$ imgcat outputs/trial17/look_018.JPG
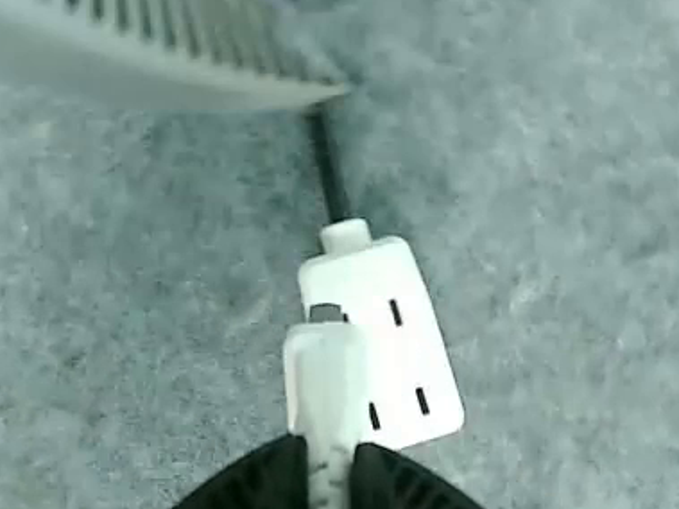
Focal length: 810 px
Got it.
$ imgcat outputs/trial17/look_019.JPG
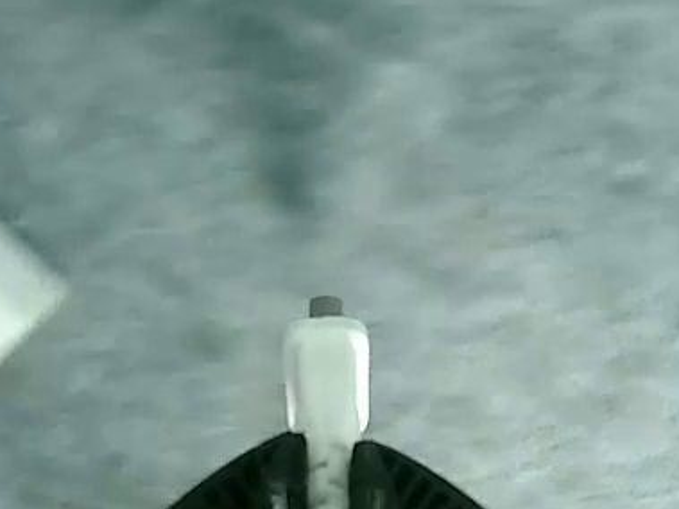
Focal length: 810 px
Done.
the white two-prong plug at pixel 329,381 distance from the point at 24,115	90 millimetres
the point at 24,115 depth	174 millimetres
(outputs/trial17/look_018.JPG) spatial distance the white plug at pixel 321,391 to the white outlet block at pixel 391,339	57 millimetres
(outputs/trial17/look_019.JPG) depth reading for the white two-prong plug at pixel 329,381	131 millimetres
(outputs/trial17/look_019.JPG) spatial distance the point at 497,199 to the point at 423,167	17 millimetres
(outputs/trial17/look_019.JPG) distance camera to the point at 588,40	156 millimetres
